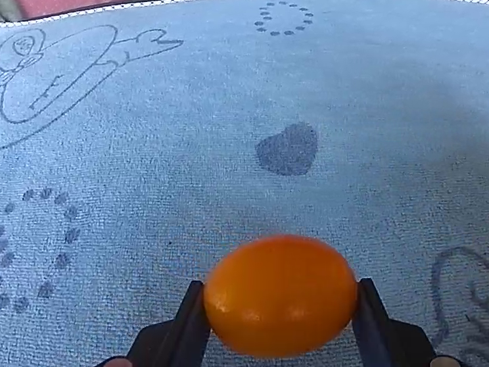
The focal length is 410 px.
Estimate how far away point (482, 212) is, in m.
0.174
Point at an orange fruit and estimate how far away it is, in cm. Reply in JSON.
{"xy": [279, 297], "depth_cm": 10.2}
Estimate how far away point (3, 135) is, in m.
0.203
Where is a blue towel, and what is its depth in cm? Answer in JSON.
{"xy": [82, 164], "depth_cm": 18.8}
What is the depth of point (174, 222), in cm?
16.6
